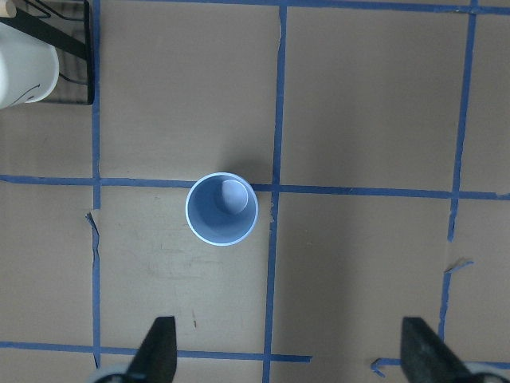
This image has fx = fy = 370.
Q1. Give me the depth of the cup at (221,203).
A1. 499 mm

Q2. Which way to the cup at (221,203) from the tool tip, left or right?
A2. Left

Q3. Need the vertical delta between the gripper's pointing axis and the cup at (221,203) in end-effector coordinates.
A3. Up by 4 mm

